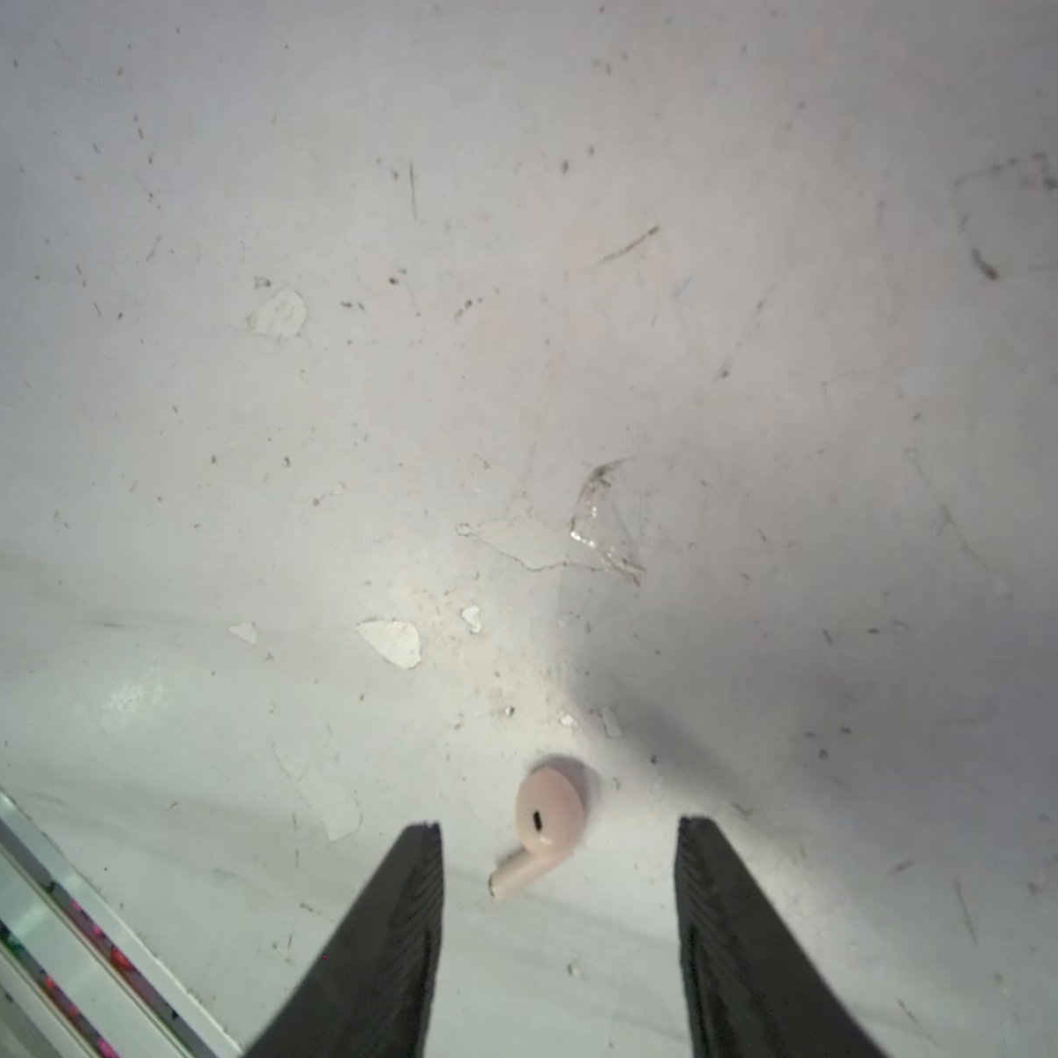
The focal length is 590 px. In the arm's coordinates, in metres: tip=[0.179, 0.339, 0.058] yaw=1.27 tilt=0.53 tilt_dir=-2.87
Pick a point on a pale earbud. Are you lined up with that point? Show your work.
Pale earbud: pixel (547, 799)
Where the gripper would land: (612, 752)
Offset right in the picture ≈ -0.014 m
Offset up in the picture ≈ -0.010 m
Picture right, in the arm's axes = (cos(yaw), sin(yaw)) = (cos(1.27), sin(1.27)) = (0.296, 0.955)
Picture up, in the arm's axes = (-sin(yaw), cos(yaw)) = (-0.955, 0.296)
Move = offset right · picture right + offset up · picture up = -0.014 · (0.296, 0.955) + (-0.010) · (-0.955, 0.296) = (0.005, -0.016) m
New position = tip + move = (0.179, 0.339) + (0.005, -0.016) = (0.184, 0.323) m
Distance to move = √(0.005² + (-0.016)²) = 0.017 m
Lined up (within 0.02 m)? 0.017 < 0.02, so yes
